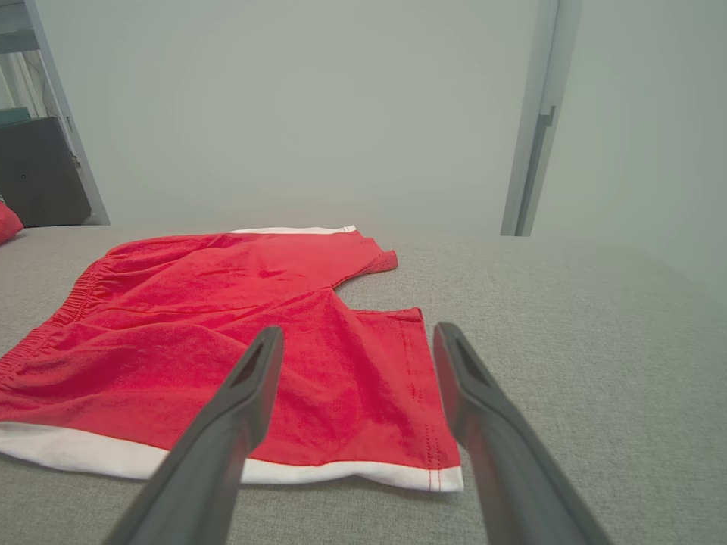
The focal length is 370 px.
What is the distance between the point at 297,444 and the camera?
211 mm

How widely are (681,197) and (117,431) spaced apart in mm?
961

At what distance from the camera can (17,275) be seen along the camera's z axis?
40.2 cm

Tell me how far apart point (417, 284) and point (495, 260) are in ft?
0.386

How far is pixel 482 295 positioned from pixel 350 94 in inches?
21.50

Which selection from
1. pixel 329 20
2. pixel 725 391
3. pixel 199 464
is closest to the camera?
pixel 199 464

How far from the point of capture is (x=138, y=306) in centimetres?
29.9

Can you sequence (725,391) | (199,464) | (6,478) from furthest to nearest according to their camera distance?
1. (725,391)
2. (6,478)
3. (199,464)

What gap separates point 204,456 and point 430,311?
0.280m

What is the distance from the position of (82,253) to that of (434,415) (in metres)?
0.471

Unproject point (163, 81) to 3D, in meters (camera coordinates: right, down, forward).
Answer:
(-0.406, -0.388, 0.774)

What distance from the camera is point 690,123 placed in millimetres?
681

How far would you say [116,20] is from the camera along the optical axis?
733mm

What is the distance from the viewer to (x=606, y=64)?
0.665m

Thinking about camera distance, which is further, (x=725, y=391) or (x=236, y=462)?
(x=725, y=391)

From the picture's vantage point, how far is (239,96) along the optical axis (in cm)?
76.9

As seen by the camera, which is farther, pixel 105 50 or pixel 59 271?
pixel 105 50

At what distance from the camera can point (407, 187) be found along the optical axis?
80.5cm

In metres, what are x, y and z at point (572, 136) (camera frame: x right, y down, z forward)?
(0.387, -0.251, 0.721)

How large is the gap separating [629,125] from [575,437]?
69.8 centimetres

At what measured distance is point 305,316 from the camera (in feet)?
0.997

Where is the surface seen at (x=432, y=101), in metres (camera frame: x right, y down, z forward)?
(0.127, -0.317, 0.728)

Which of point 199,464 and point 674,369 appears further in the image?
point 674,369
